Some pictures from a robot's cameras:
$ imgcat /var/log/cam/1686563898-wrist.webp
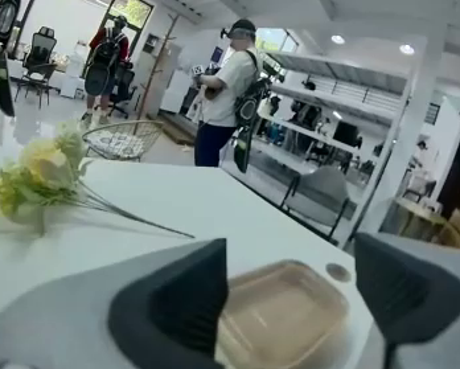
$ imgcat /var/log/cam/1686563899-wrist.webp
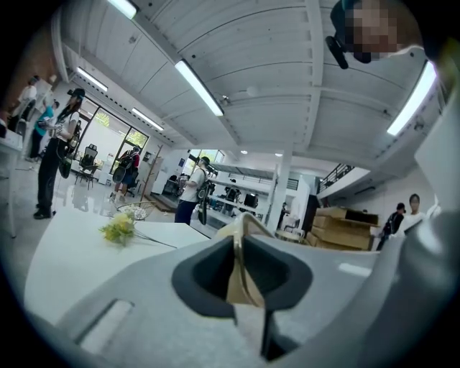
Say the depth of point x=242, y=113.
2.14 m.
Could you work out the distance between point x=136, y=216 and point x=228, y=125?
2.67 m.
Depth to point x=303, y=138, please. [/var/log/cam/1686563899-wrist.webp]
2.27 m.
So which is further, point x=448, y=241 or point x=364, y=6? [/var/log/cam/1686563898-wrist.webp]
Point x=364, y=6.
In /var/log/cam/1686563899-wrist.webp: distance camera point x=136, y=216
1.05 m.
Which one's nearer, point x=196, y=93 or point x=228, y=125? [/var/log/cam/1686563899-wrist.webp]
Point x=196, y=93.
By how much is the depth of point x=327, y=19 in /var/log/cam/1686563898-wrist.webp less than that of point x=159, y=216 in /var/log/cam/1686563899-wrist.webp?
0.67 m.
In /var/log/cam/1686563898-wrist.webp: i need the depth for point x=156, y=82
4.18 m.
